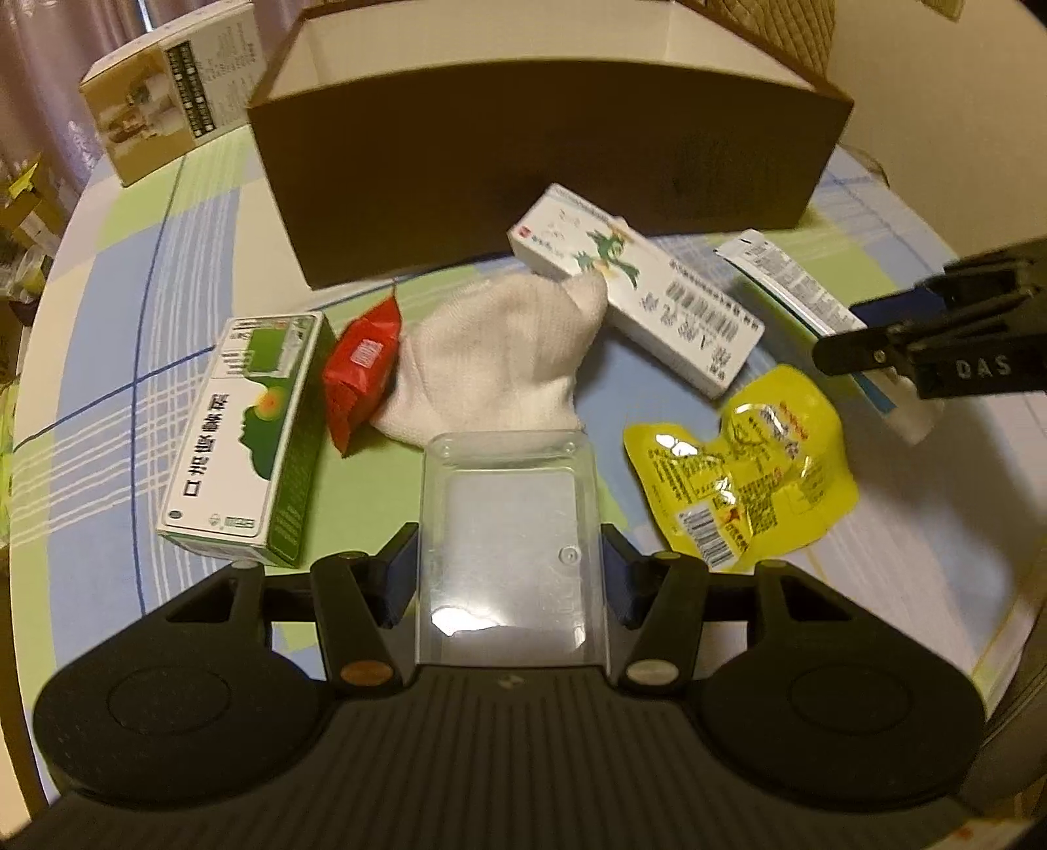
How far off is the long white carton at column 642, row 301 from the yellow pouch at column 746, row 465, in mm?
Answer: 86 millimeters
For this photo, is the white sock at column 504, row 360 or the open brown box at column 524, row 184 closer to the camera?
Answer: the white sock
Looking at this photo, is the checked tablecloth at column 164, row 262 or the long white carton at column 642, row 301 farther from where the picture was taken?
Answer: the checked tablecloth
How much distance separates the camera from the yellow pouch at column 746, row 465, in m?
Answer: 0.189 meters
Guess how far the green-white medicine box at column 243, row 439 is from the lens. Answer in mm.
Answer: 177 millimeters
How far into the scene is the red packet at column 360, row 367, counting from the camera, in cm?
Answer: 18.6 centimeters
